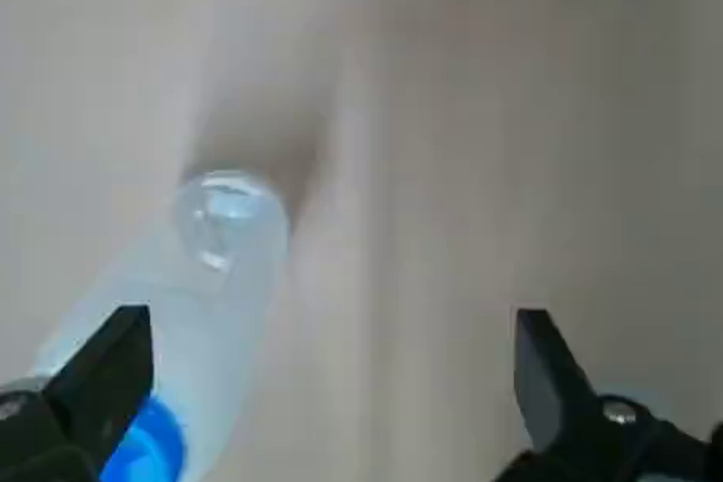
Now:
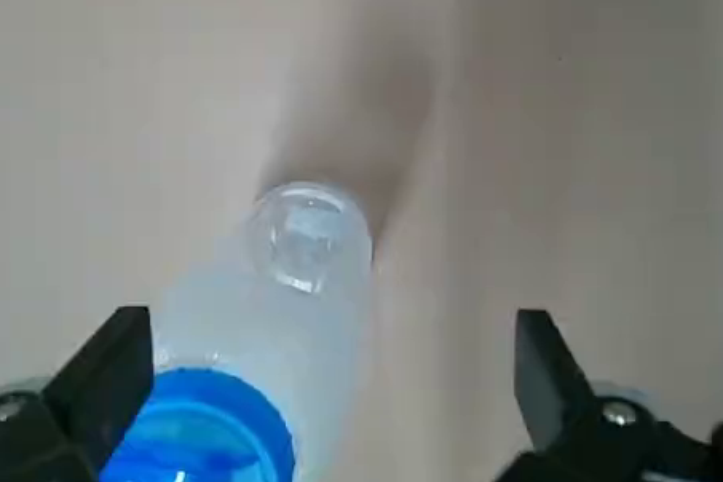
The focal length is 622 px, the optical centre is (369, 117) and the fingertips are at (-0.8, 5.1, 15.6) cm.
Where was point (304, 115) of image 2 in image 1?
[217, 108]
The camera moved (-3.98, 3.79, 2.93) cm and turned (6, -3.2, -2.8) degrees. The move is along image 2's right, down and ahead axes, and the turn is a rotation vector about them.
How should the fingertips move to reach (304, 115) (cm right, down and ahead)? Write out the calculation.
Match in image 1: (217, 108)
Lens distortion: small
With the camera's turn undone = (217, 108) rotated by (-6, 3.2, 2.8) degrees = (252, 166)
Disparity in x = 252 − 304 = -52 px
Pixels from centre = 252 − 369 = -117 px
Depth = (focal length × move right − pixels from centre × move ahead) / disparity = (622 × (-3.98) − (-117) × 2.93) / (-52) = (-2475.56 − (-342.81)) / (-52) = -2132.75 / (-52) = 41.0 cm
Right of the camera = (x − centre x) × depth / focal length = (304 − 369) × 41.0 / 622 = -4.3 cm
Down from the camera = (y − centre y) × depth / focal length = (115 − 117) × 41.0 / 622 = -0.1 cm
From the fingertips = (right, down, depth) − fingertips = (-4.3, -0.1, 41.0) − (-0.8, 5.1, 15.6) = (-3.5, -5.2, 25.4) cm
Between the fingers? no
